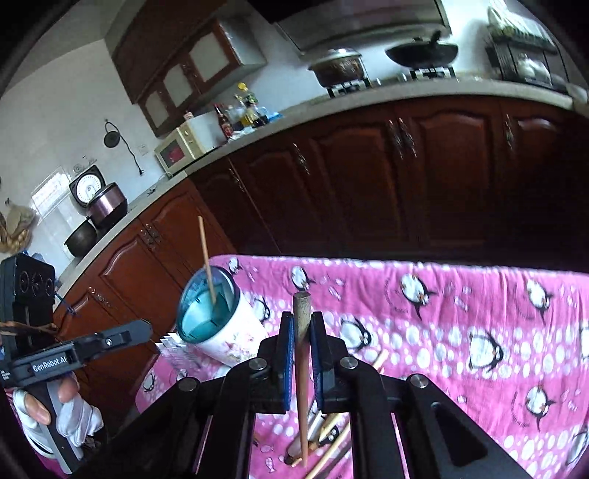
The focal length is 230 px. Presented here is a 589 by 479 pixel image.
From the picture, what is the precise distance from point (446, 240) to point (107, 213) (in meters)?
1.68

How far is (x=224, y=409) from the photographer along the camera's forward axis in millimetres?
54

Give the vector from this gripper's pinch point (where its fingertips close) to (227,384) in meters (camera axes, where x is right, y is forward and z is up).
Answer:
(-0.024, -0.063, -0.005)

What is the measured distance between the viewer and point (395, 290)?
29.0 cm

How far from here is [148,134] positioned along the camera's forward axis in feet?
4.50

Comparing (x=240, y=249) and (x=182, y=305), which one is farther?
(x=240, y=249)

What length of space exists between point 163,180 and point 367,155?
59.29 inches

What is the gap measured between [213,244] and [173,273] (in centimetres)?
34.1

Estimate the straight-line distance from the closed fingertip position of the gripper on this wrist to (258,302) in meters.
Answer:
0.32

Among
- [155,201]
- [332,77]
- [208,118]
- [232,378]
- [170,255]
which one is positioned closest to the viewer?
[232,378]

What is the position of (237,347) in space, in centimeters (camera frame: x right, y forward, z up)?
(-8.4, 30.0, -12.2)

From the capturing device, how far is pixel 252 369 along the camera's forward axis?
75 millimetres

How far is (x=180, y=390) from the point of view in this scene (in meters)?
0.06

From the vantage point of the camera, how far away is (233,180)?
1.12 m

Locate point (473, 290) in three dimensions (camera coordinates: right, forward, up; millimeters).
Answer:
(228, 225, -36)

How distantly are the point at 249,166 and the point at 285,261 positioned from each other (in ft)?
2.54

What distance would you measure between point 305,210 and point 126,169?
1.43m

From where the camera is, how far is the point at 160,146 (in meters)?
1.34

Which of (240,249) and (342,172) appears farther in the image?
(240,249)

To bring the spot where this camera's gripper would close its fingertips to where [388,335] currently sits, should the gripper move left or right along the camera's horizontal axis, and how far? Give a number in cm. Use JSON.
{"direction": "right", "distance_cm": 12.4}

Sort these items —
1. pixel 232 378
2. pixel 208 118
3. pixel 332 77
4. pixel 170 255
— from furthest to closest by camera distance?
1. pixel 208 118
2. pixel 170 255
3. pixel 332 77
4. pixel 232 378

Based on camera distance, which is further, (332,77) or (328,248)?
(328,248)

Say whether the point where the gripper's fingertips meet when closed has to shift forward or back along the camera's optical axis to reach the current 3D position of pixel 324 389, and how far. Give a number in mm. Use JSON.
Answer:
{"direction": "back", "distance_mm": 61}

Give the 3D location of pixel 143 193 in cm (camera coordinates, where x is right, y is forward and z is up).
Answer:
(-113.8, 135.5, 50.6)

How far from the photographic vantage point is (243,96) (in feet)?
3.08

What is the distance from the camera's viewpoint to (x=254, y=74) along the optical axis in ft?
3.62

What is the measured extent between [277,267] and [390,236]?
0.72m
